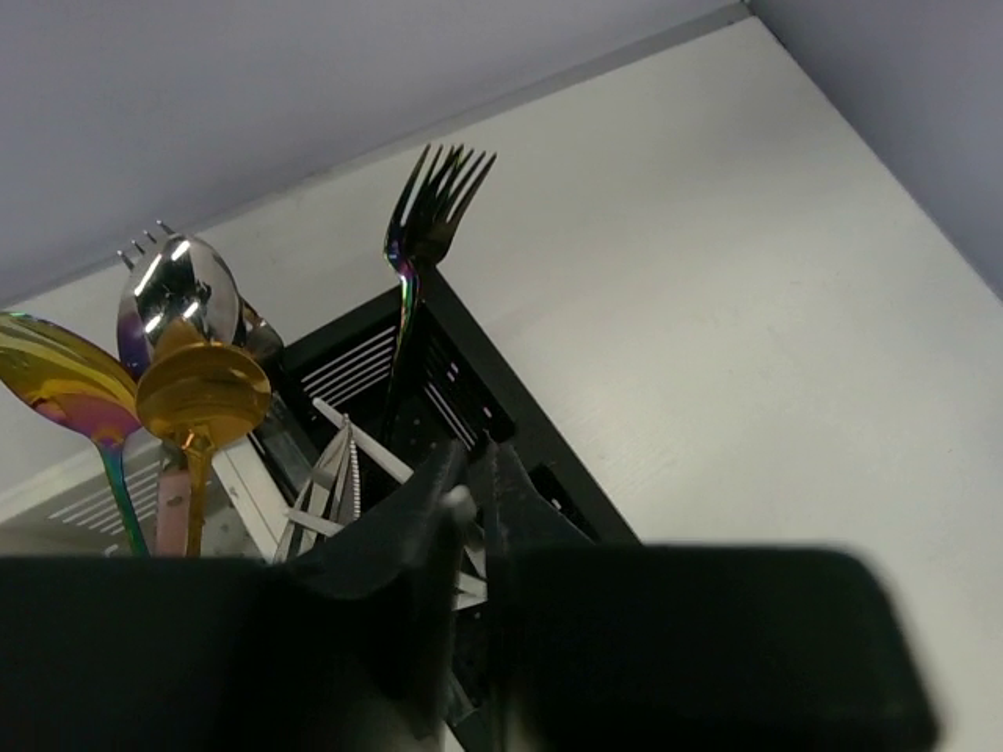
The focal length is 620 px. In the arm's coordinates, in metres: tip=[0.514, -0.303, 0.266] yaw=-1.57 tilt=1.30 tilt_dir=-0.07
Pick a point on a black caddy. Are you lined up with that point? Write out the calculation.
Black caddy: at (524, 433)
Where the gripper would land if lowered vertically: (390, 567)
Offset right in the picture ≈ 0.043 m
Offset up in the picture ≈ 0.042 m
Picture right, in the arm's axes = (cos(yaw), sin(yaw)) = (cos(-1.57), sin(-1.57)) = (0.001, -1.000)
Picture up, in the arm's axes = (-sin(yaw), cos(yaw)) = (1.000, 0.001)
Move = offset right × picture right + offset up × picture up = 0.043 × (0.001, -1.000) + 0.042 × (1.000, 0.001) = (0.042, -0.043) m
Target = tip + move = (0.514, -0.303) + (0.042, -0.043) = (0.556, -0.346) m
Distance to move = √(0.042² + (-0.043)²) = 0.060 m
Lined up (within 0.02 m)? 0.060 ≥ 0.02, so no
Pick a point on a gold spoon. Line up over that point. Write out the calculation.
Gold spoon: at (201, 392)
Where the gripper would land if lowered vertically: (390, 567)
Offset right in the picture ≈ -0.078 m
Offset up in the picture ≈ 0.031 m
Picture right, in the arm's axes = (cos(yaw), sin(yaw)) = (cos(-1.57), sin(-1.57)) = (0.001, -1.000)
Picture up, in the arm's axes = (-sin(yaw), cos(yaw)) = (1.000, 0.001)
Move = offset right × picture right + offset up × picture up = -0.078 × (0.001, -1.000) + 0.031 × (1.000, 0.001) = (0.031, 0.078) m
Target = tip + move = (0.514, -0.303) + (0.031, 0.078) = (0.545, -0.225) m
Distance to move = √(0.031² + 0.078²) = 0.084 m
Lined up before the move (within 0.02 m)? 0.084 ≥ 0.02, so no
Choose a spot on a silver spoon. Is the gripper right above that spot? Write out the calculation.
Silver spoon: at (173, 290)
Where the gripper would land if lowered vertically: (390, 567)
Offset right in the picture ≈ -0.093 m
Offset up in the picture ≈ 0.066 m
Picture right, in the arm's axes = (cos(yaw), sin(yaw)) = (cos(-1.57), sin(-1.57)) = (0.001, -1.000)
Picture up, in the arm's axes = (-sin(yaw), cos(yaw)) = (1.000, 0.001)
Move = offset right × picture right + offset up × picture up = -0.093 × (0.001, -1.000) + 0.066 × (1.000, 0.001) = (0.066, 0.093) m
Target = tip + move = (0.514, -0.303) + (0.066, 0.093) = (0.580, -0.210) m
Distance to move = √(0.066² + 0.093²) = 0.114 m
Lined up (within 0.02 m)? 0.114 ≥ 0.02, so no
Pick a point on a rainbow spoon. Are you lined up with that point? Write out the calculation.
Rainbow spoon: at (55, 376)
Where the gripper would land if lowered vertically: (390, 567)
Offset right in the picture ≈ -0.120 m
Offset up in the picture ≈ 0.032 m
Picture right, in the arm's axes = (cos(yaw), sin(yaw)) = (cos(-1.57), sin(-1.57)) = (0.001, -1.000)
Picture up, in the arm's axes = (-sin(yaw), cos(yaw)) = (1.000, 0.001)
Move = offset right × picture right + offset up × picture up = -0.120 × (0.001, -1.000) + 0.032 × (1.000, 0.001) = (0.032, 0.120) m
Target = tip + move = (0.514, -0.303) + (0.032, 0.120) = (0.546, -0.183) m
Distance to move = √(0.032² + 0.120²) = 0.124 m
Lined up (within 0.02 m)? 0.124 ≥ 0.02, so no
